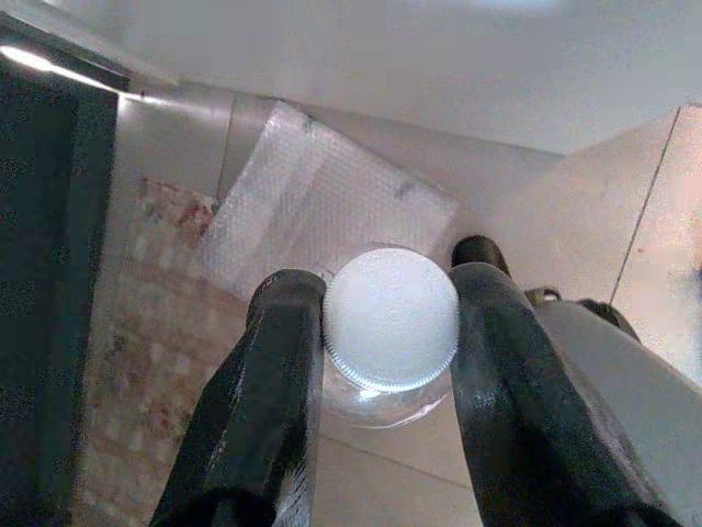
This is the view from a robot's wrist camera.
the white-capped bottle seen at <391, 318> depth from viewpoint: 0.084 meters
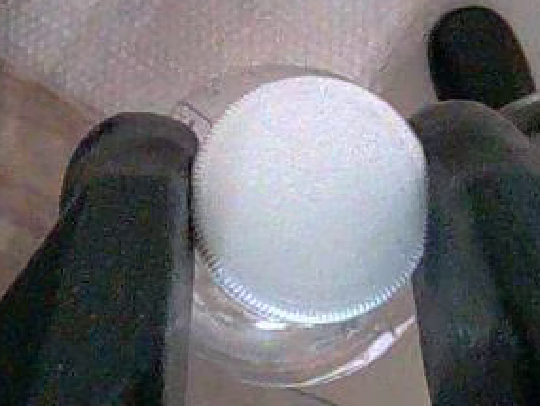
the white ribbed lid seen at <309, 198> depth from viewpoint: 0.087 meters
